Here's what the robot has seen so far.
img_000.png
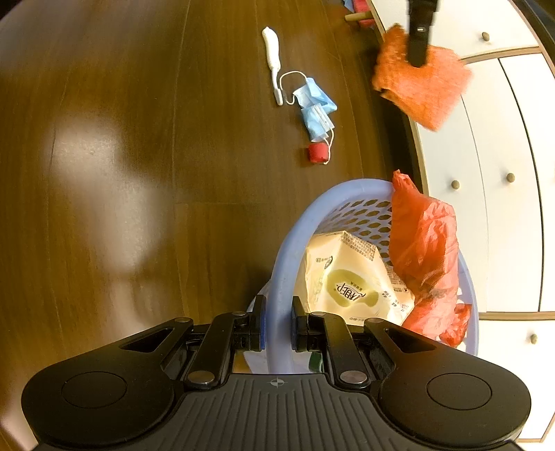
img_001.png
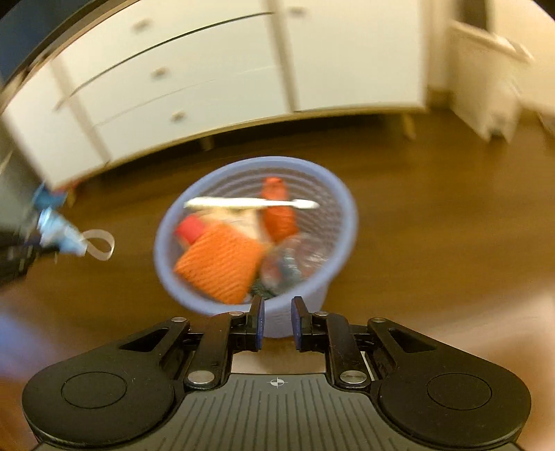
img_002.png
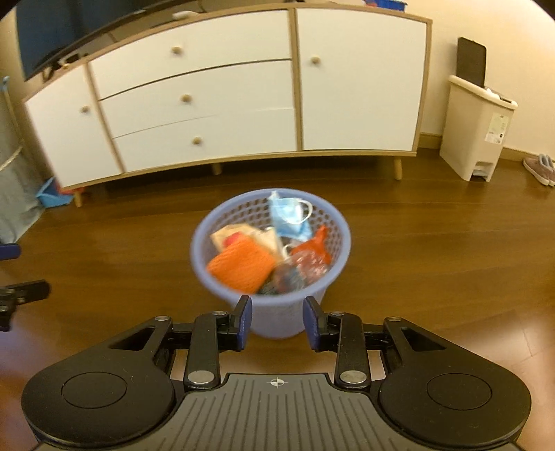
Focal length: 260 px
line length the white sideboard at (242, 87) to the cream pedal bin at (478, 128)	0.806 m.
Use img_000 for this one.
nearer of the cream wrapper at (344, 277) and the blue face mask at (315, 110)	The cream wrapper.
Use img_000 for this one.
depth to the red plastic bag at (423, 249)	0.176 m.
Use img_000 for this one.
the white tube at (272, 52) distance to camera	0.376 m.
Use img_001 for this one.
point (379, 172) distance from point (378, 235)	0.205 m.
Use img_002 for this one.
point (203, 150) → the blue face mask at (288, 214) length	0.455 m.
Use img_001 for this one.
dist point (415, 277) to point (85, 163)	0.988 m.
